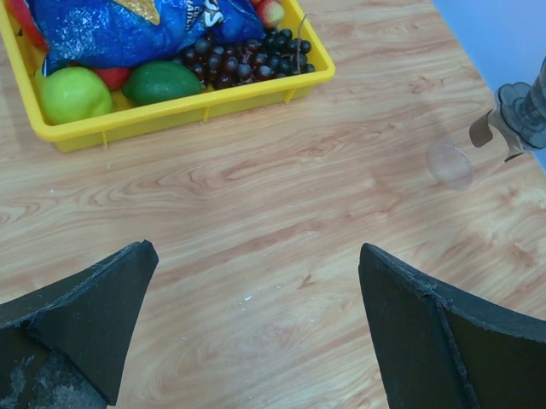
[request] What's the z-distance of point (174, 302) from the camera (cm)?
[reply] Somewhere near 38.4 centimeters.
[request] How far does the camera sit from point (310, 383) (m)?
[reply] About 0.397 meters from the camera.
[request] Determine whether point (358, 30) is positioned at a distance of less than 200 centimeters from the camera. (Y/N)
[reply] Y
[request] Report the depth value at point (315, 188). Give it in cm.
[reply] 49.4 centimeters, roughly.
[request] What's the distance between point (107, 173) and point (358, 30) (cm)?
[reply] About 48.8 centimeters.
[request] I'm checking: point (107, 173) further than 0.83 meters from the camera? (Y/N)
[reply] N
